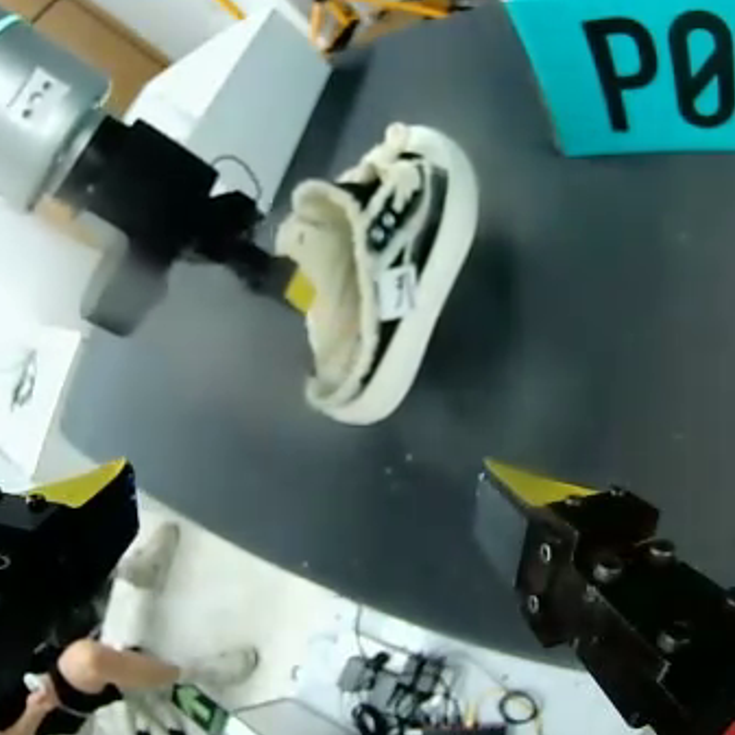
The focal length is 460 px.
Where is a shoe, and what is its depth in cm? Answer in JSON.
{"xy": [382, 234], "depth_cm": 30.9}
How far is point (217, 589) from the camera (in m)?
1.256
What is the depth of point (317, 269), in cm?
34.1
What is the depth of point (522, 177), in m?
0.347
